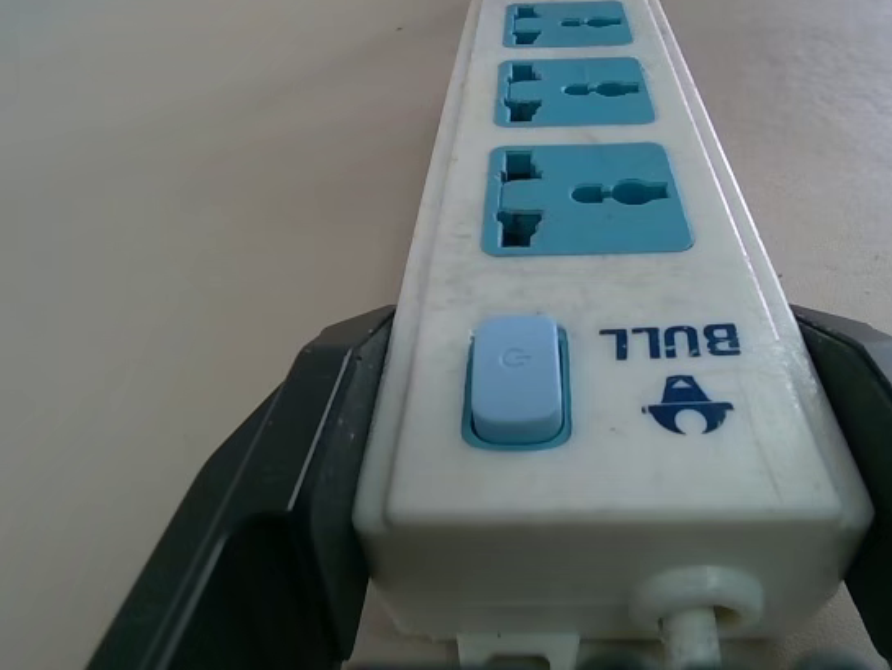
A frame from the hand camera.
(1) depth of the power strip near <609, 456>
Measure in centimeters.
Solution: 7.0 cm
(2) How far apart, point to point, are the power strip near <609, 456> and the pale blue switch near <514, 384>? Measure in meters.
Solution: 0.013 m
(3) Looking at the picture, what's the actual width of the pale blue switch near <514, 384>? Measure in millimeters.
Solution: 10 mm
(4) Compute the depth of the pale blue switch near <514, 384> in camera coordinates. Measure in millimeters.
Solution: 74 mm
